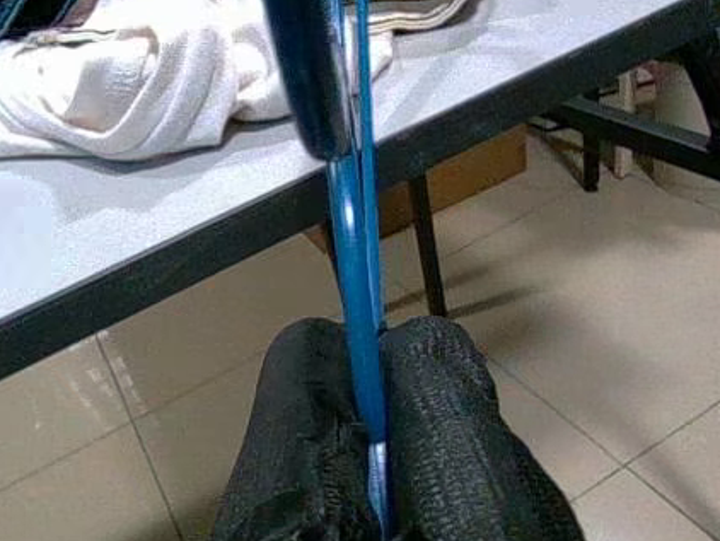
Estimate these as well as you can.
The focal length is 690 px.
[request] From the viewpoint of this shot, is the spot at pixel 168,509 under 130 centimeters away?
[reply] yes
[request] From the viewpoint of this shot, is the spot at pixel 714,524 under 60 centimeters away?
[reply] no
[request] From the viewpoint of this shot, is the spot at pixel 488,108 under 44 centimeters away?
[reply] yes
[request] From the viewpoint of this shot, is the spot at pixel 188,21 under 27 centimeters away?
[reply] yes
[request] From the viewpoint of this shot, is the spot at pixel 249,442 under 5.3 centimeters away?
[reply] no
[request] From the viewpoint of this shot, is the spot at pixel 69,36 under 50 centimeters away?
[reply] yes
